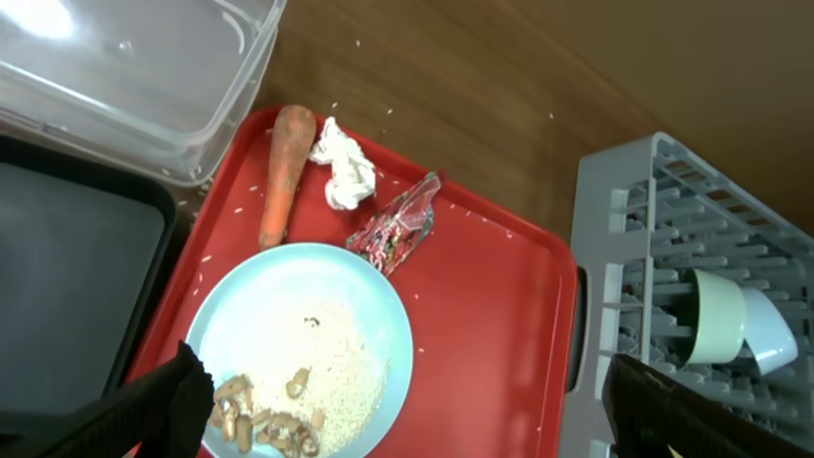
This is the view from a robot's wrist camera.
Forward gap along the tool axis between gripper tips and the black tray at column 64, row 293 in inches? 6.4
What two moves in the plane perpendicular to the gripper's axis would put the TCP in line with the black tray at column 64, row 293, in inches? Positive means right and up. -9.3, -3.6
